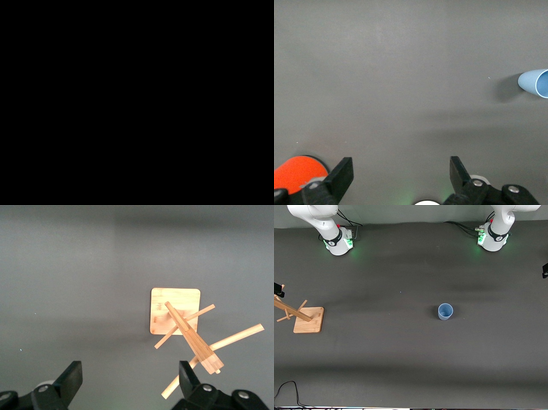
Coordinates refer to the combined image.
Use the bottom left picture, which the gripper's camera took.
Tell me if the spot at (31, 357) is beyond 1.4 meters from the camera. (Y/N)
N
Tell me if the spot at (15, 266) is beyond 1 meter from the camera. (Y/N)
N
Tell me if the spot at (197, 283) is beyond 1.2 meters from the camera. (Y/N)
N
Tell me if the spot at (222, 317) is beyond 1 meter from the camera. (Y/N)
N
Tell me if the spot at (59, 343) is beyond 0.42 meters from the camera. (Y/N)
Y
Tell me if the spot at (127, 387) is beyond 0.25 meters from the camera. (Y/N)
Y
